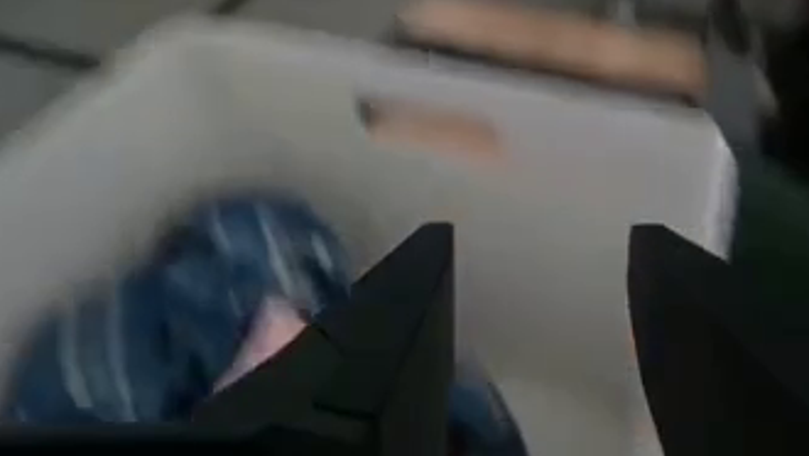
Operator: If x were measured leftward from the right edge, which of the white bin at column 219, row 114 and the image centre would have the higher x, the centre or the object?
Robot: the object
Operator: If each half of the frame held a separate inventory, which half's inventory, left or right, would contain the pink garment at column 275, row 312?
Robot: left
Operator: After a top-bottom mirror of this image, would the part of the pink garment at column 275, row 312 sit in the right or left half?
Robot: left
